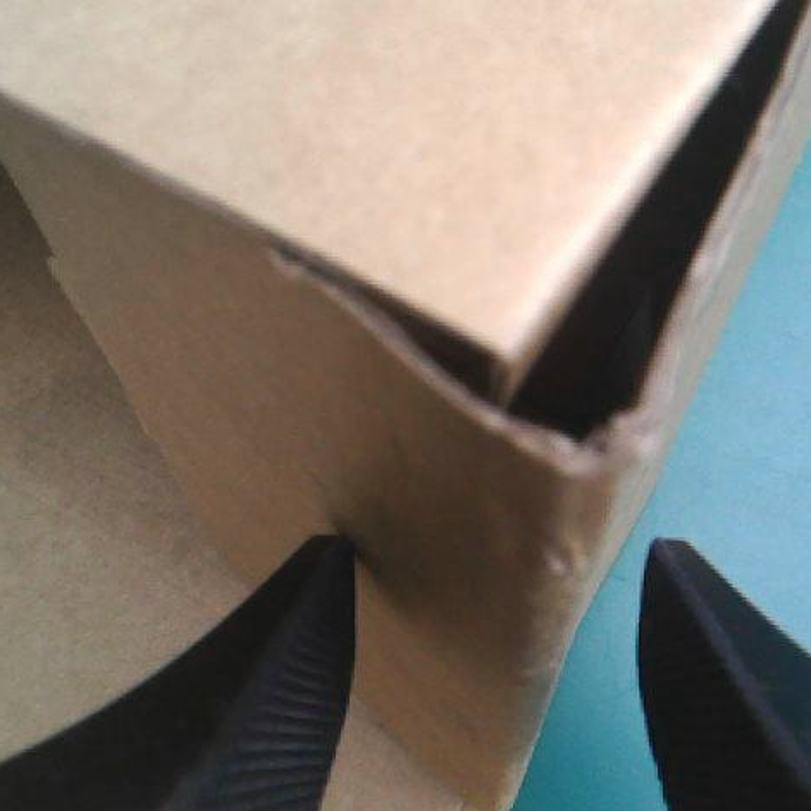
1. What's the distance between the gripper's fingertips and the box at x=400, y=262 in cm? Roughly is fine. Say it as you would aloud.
Six centimetres.
